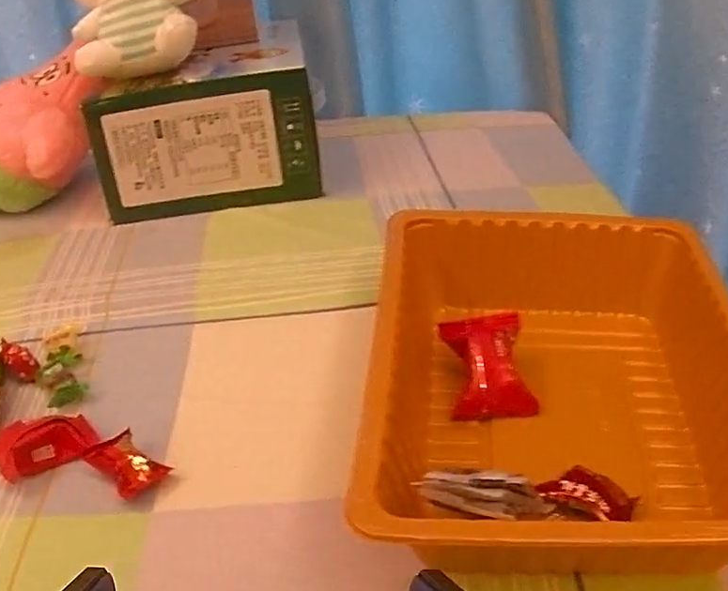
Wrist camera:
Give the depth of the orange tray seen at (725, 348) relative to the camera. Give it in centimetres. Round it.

37cm or so.

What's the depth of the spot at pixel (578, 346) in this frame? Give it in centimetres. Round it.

Close to 46cm.

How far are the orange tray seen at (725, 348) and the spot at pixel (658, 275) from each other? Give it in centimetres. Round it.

I get 11cm.

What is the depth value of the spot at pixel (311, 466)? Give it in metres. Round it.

It's 0.38m away.

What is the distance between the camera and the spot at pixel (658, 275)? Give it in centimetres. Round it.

It's 47cm away.

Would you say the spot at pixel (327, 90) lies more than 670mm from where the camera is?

Yes

